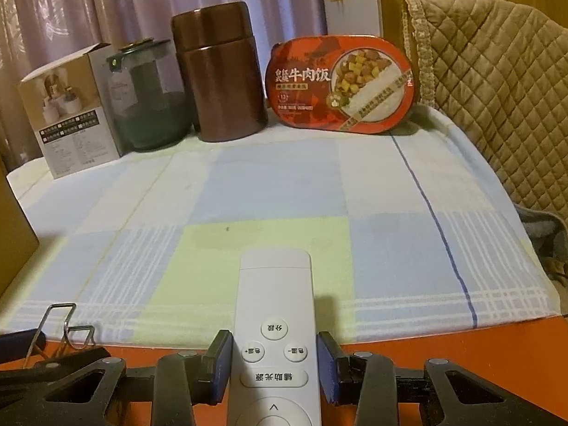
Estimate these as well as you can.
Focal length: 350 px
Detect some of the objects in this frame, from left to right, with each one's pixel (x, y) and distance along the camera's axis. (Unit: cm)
white brown product box: [65, 100], 41.2 cm
dark green container: [151, 110], 45.0 cm
brown cylindrical jar: [216, 46], 38.9 cm
red oval food package: [359, 84], 38.9 cm

